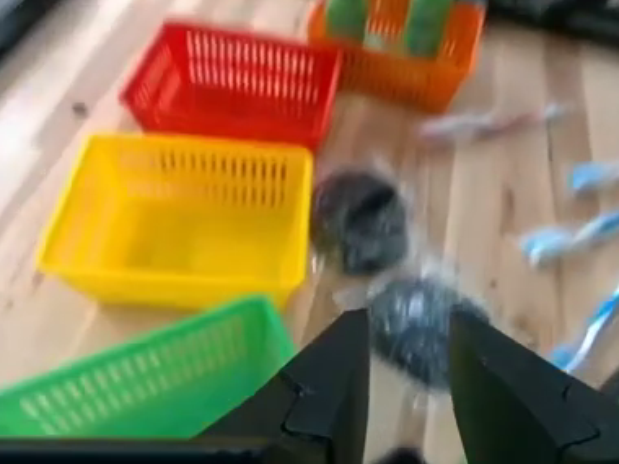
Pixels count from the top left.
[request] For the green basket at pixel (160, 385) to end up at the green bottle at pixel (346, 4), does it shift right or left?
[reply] right
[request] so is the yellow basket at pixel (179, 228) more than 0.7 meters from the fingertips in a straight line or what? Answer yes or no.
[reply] no
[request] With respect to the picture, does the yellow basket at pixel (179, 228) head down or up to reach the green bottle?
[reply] up
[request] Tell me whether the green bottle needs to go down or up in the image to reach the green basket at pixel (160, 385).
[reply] down
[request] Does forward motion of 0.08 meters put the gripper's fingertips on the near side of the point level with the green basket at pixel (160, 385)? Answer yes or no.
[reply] yes
